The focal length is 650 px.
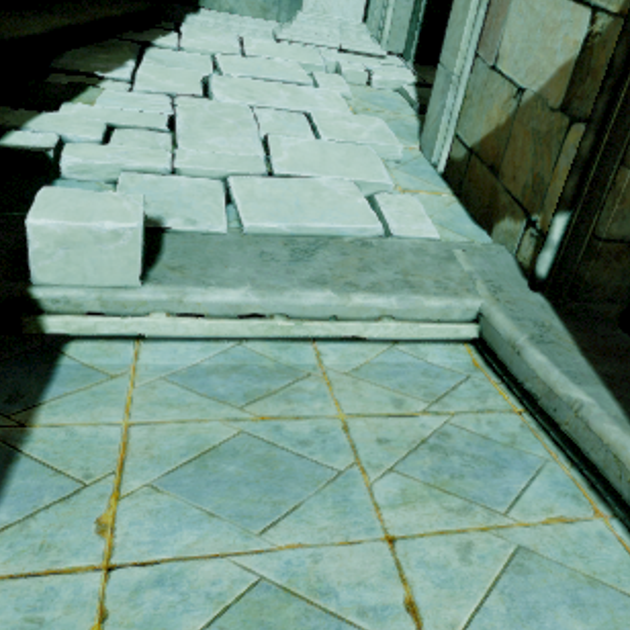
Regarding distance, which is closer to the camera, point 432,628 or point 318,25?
point 432,628

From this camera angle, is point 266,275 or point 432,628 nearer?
point 432,628

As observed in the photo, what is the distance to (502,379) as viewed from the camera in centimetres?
353

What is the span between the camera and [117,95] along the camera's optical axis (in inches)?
210

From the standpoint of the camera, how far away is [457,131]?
16.9ft

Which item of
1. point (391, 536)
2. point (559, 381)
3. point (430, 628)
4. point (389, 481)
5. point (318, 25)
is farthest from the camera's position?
point (318, 25)

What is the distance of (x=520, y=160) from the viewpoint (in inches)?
163

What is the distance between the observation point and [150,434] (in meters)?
2.82

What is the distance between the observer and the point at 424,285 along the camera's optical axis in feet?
12.3

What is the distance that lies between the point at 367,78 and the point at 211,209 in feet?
12.7

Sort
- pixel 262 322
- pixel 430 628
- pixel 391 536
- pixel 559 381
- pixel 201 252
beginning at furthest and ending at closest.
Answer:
pixel 201 252, pixel 262 322, pixel 559 381, pixel 391 536, pixel 430 628

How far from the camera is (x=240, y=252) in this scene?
375 cm

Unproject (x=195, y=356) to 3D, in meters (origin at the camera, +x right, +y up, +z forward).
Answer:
(-0.58, -0.21, 3.46)

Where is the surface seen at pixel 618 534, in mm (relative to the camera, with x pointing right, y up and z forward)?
(1193, -862, 2457)

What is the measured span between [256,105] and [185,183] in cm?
178

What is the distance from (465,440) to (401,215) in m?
1.92

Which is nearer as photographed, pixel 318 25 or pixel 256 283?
pixel 256 283

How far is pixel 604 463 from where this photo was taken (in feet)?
8.30

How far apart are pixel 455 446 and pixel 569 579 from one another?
80cm

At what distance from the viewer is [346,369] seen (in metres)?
3.50

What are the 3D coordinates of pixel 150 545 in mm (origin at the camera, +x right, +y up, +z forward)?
(-516, -744, 2267)

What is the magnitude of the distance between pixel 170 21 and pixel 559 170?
18.1 feet

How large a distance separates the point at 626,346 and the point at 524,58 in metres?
2.05
